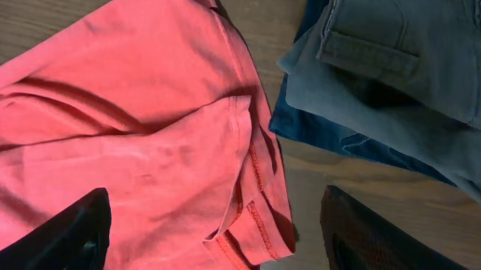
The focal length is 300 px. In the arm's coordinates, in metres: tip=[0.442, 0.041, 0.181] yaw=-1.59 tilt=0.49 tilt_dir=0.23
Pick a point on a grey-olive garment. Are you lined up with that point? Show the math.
Grey-olive garment: pixel (418, 32)
Where the gripper would land: (241, 148)
Gap right in the picture ≈ 0.100 m
Gap up in the picture ≈ 0.075 m
Picture right, in the arm's axes = (cos(yaw), sin(yaw)) = (cos(-1.59), sin(-1.59)) = (-0.019, -1.000)
Picture up, in the arm's axes = (-sin(yaw), cos(yaw)) = (1.000, -0.019)
Move = gap right × picture right + gap up × picture up = 0.100 × (-0.019, -1.000) + 0.075 × (1.000, -0.019) = (0.073, -0.101) m
New position = tip + move = (0.442, 0.041) + (0.073, -0.101) = (0.515, -0.060) m
Distance to move = √(0.073² + (-0.101)²) = 0.125 m
Lined up (within 0.02 m)? 0.125 ≥ 0.02, so no
